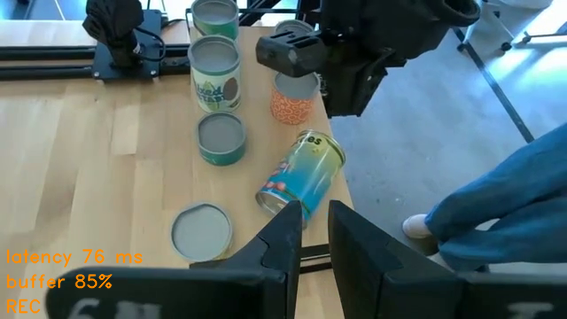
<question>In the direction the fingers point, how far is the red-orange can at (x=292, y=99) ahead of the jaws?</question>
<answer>Around 288 mm.</answer>
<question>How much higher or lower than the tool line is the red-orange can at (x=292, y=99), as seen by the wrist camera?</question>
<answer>Up: 4 mm.</answer>
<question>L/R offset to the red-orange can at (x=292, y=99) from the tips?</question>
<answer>Left: 2 mm.</answer>
